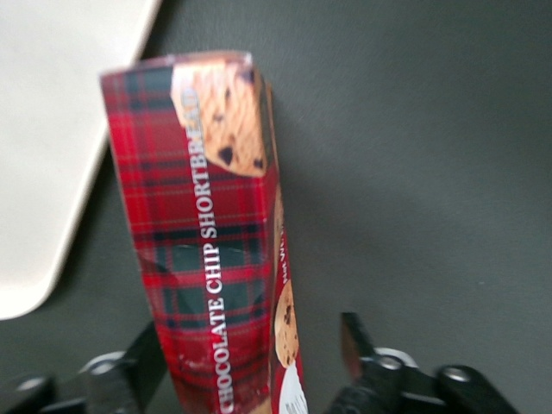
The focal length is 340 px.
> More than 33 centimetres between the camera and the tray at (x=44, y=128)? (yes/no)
no
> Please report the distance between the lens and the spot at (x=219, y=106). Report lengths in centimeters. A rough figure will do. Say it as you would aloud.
nine centimetres
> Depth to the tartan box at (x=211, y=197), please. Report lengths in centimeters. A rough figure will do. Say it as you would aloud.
ten centimetres
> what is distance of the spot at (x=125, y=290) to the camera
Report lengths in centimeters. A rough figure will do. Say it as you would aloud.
eighteen centimetres
